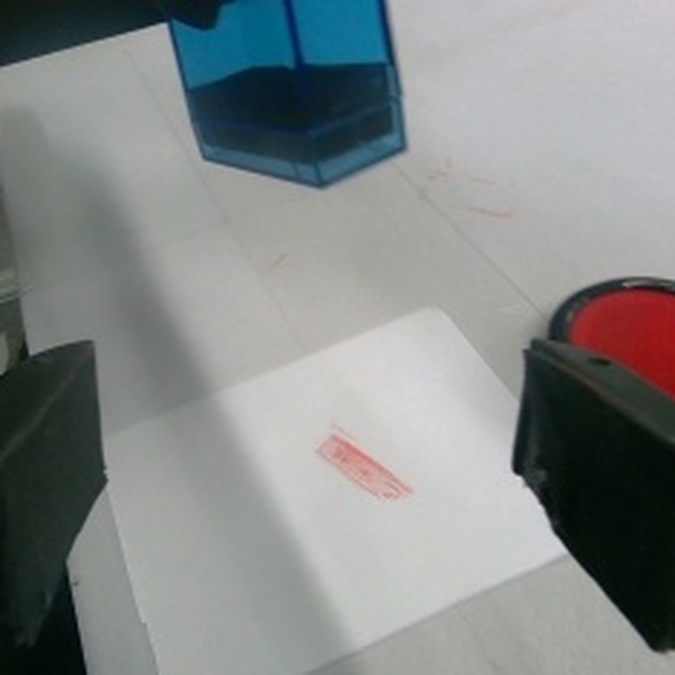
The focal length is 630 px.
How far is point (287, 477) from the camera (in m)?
0.218
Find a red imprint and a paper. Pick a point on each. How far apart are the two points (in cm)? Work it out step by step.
Red imprint: pixel (341, 454), depth ≈ 22.1 cm
Paper: pixel (327, 512), depth ≈ 20.7 cm
Offset across the image ≈ 1.8 cm
Depth offset = 22.1 - 20.7 = 1.4 cm
Total distance = √(offset across the image² + depth offset²) = √(1.8² + 1.4²) = 2.3 cm
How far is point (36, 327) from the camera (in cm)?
28.2
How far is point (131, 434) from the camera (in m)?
0.239
